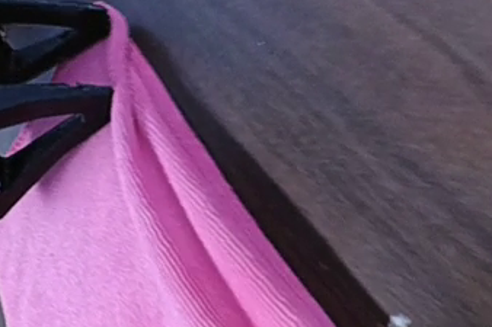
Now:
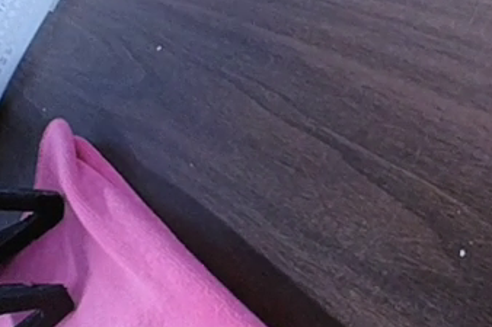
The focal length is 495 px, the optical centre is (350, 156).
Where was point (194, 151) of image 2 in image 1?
[267, 28]
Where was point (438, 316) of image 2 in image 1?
out of view
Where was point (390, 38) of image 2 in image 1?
out of view
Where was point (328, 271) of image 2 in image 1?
[421, 212]
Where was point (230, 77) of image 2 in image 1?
out of view
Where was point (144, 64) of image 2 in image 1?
out of view
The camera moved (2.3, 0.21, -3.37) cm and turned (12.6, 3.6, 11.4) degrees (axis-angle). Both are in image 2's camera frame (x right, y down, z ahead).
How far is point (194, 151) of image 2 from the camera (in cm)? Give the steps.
In image 1: (267, 28)
Lens distortion: too large to triangulate
Depth by eye ≈ 21.1 cm
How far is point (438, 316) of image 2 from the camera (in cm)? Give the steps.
In image 1: out of view, so can't triangulate
Depth by eye ≈ 13.3 cm
